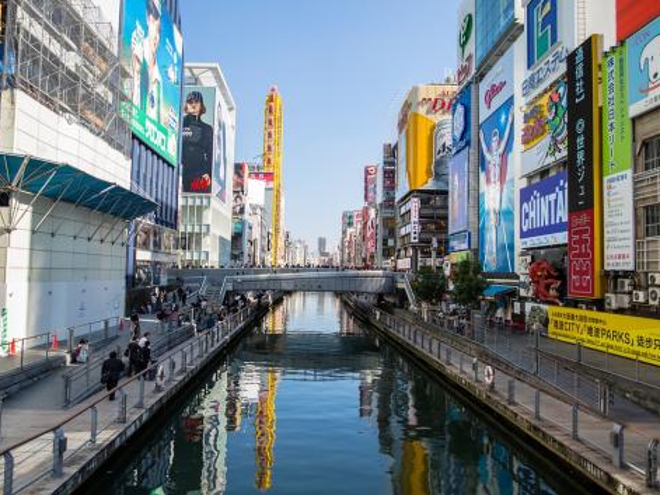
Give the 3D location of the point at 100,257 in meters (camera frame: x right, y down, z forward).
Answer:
(-14.61, 0.63, 36.95)

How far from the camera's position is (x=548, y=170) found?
42356 mm

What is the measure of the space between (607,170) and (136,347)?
23.4 m

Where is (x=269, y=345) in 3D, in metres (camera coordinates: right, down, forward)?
(-4.78, 7.76, 46.45)

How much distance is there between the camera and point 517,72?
48288 millimetres

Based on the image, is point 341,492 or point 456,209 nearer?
point 341,492

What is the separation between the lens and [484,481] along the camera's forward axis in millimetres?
15503

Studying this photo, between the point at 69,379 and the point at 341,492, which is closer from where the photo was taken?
the point at 341,492

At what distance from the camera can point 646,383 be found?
63.2 feet

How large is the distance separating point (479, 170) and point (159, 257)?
1514 inches

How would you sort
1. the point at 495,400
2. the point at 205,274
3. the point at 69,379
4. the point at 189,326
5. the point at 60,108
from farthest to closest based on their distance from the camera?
the point at 205,274, the point at 189,326, the point at 60,108, the point at 495,400, the point at 69,379

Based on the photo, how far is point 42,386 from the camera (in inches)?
778

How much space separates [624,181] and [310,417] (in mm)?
17976

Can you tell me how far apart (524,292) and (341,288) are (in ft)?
74.4

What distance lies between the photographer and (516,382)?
960 inches

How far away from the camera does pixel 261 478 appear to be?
1517cm

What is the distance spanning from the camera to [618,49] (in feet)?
91.9

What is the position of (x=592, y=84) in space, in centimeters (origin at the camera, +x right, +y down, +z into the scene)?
(1332, -827, 3055)

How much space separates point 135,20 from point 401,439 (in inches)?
1659

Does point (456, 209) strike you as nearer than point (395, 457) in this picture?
No

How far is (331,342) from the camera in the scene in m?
49.6

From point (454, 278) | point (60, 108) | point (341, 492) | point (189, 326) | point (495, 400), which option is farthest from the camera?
point (454, 278)

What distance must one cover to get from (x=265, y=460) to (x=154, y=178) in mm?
52381
